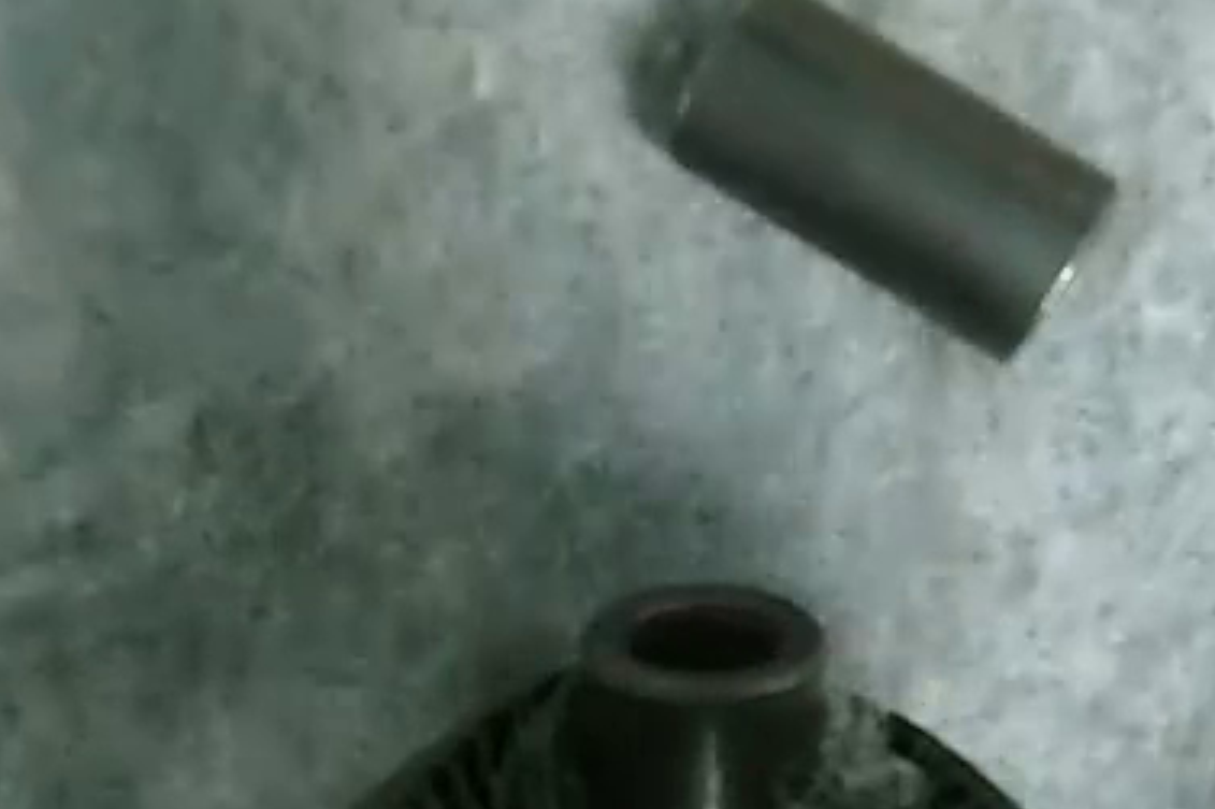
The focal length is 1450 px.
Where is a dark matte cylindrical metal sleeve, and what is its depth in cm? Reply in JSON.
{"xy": [800, 111], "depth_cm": 11.2}
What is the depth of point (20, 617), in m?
0.120
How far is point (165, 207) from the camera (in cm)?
12.4
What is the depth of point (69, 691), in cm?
12.0
